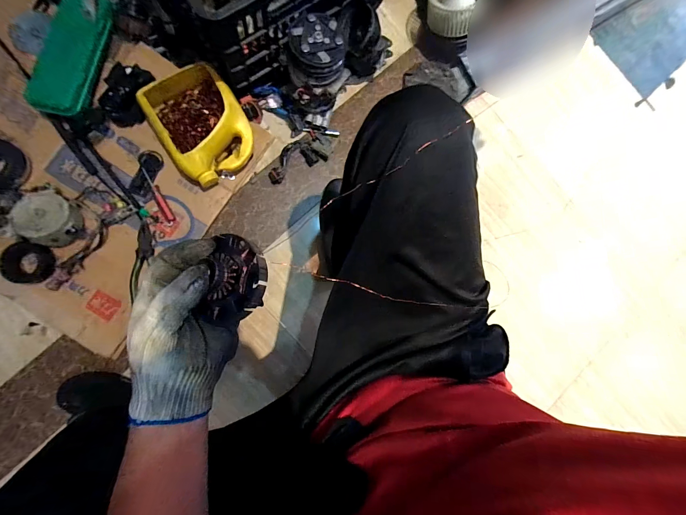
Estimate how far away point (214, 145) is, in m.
0.677
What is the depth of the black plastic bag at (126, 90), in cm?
71.1
